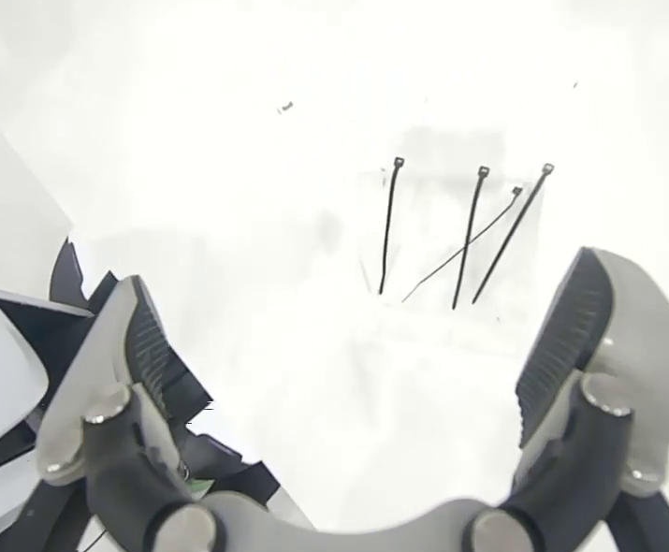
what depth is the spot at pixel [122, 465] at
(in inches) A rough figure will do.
3
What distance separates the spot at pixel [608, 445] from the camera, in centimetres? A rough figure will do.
7
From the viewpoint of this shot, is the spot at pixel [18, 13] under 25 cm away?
no
